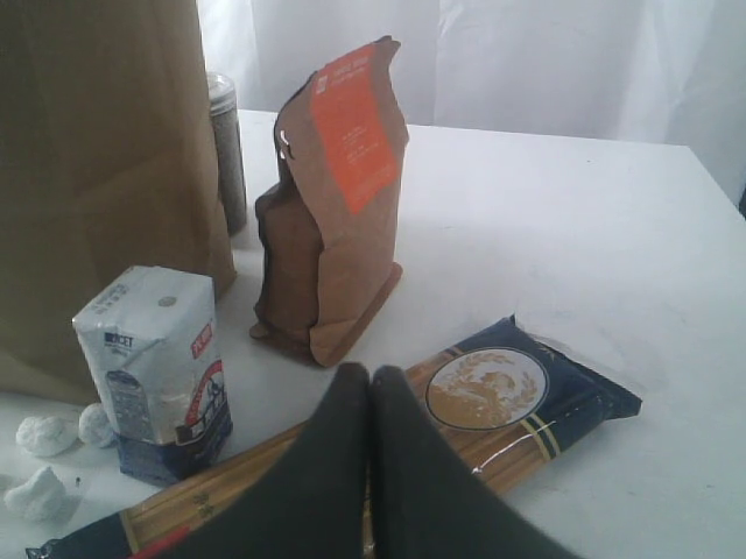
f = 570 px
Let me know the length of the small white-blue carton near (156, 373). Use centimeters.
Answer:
~10.5 cm
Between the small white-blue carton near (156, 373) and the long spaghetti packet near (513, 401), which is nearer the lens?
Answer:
the small white-blue carton
